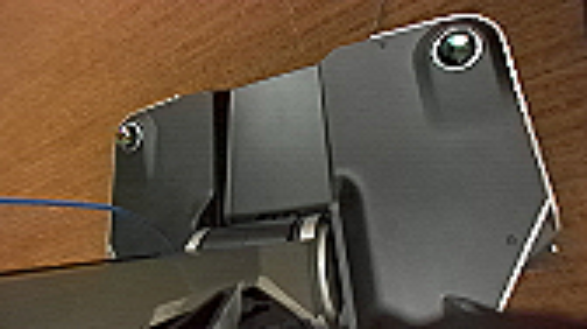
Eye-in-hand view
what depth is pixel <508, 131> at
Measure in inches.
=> Pixel <508, 131> sits about 14.2 in away.
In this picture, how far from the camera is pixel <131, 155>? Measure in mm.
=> Pixel <131, 155> sits about 576 mm away.
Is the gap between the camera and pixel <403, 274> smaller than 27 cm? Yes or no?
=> No
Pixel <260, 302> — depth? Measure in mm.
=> Close to 260 mm.
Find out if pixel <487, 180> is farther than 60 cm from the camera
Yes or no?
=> No
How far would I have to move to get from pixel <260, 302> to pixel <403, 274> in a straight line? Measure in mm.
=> They're about 192 mm apart.
